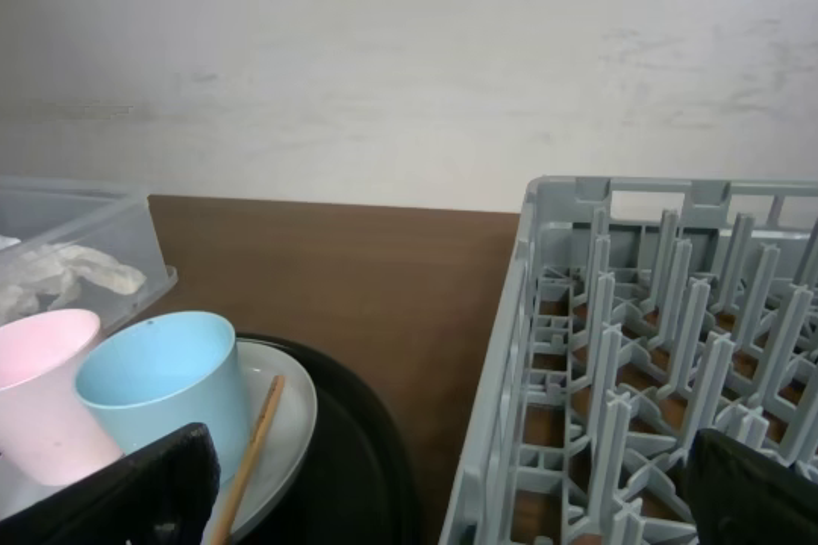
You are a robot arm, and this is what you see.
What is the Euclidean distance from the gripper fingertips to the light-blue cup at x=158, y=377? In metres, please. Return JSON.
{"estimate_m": 0.250}

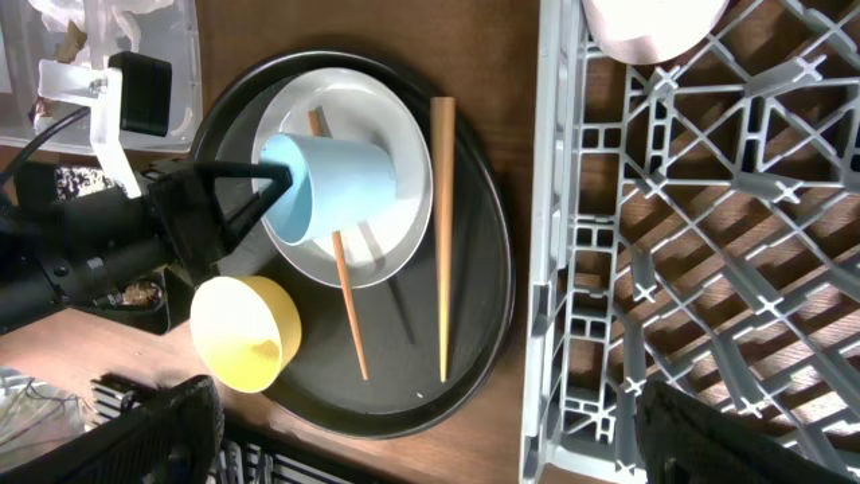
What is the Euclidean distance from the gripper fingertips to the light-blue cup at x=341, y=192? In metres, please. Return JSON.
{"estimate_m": 0.238}

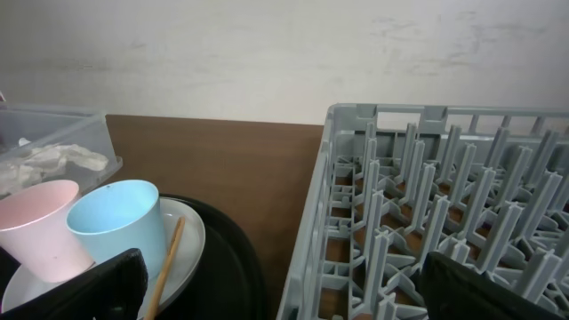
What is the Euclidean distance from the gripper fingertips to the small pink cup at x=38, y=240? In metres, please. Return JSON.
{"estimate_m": 0.262}

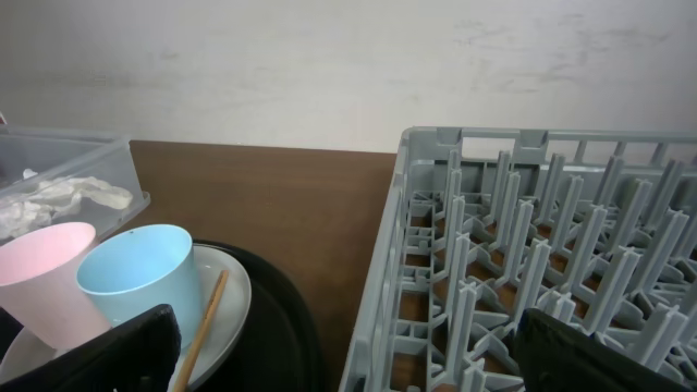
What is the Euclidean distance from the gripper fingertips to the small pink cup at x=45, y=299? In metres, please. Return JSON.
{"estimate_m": 0.266}

